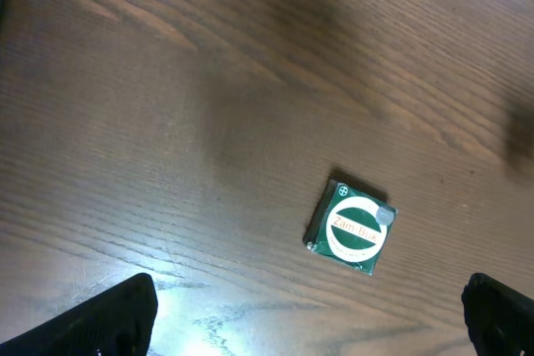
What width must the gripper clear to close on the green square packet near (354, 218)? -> 6.5 cm
